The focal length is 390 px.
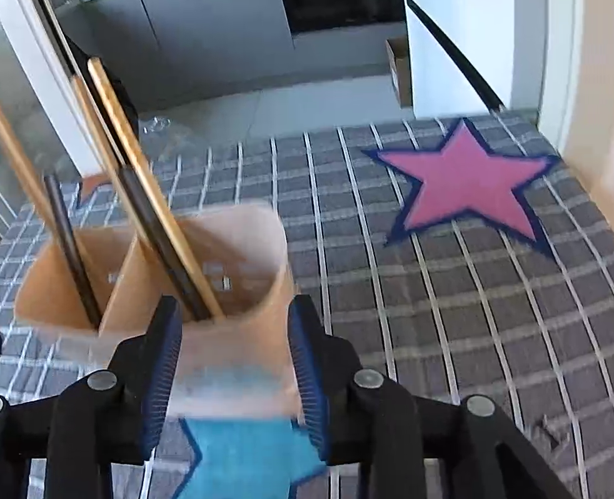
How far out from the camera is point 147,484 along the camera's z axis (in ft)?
0.711

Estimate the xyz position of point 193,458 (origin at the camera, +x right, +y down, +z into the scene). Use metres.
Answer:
(-0.071, 0.147, 0.231)

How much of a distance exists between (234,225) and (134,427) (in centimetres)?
14.9

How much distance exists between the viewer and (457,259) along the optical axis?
31.3 centimetres

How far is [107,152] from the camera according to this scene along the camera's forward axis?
197 millimetres

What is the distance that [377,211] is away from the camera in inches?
14.39

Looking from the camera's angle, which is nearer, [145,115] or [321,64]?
[321,64]

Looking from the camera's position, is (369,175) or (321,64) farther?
(321,64)

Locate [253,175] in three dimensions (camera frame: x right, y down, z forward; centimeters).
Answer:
(-6.1, -8.6, 43.8)

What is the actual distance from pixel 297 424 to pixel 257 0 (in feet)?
5.818

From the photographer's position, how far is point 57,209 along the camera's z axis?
19.5cm

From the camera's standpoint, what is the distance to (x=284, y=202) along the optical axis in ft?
1.304

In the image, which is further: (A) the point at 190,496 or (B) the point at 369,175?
(B) the point at 369,175

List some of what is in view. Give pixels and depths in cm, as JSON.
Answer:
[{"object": "holder", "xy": [222, 357], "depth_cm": 17.7}, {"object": "tablecloth", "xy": [524, 347], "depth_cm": 24.8}, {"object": "pink star", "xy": [461, 184], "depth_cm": 37.3}, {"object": "blue star", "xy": [249, 473], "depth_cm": 22.2}]

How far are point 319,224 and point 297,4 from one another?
157.5cm

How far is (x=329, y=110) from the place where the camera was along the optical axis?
1.615 metres

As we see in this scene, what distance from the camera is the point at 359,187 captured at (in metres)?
0.395

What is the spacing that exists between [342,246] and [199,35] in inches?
67.60
